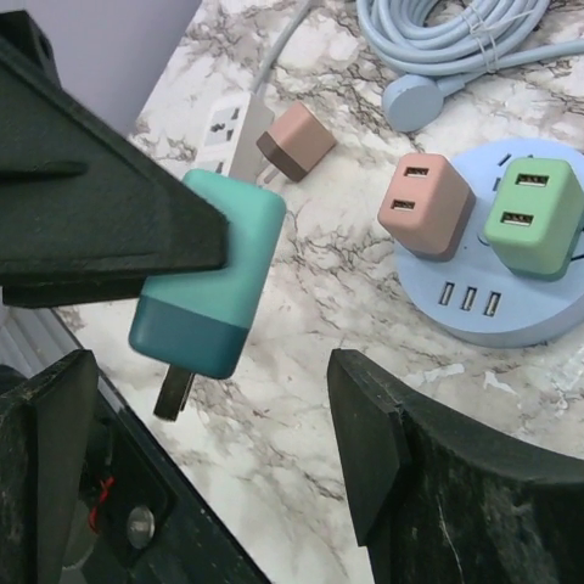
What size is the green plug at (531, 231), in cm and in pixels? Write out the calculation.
Real size ≈ 5.3 cm
Opposite edges: (517, 274), (557, 159)
Size in pixels = √((557 − 517)² + (274 − 159)²) = 122 px
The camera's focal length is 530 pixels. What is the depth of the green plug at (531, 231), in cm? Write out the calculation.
Depth = focal length × real size / size in pixels = 530 × 5.3 / 122 = 23.0 cm
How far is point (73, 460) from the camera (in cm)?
12.5
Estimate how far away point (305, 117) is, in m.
0.373
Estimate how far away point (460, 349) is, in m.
0.292
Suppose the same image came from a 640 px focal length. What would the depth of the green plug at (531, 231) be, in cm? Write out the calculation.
Depth = focal length × real size / size in pixels = 640 × 5.3 / 122 = 27.8 cm
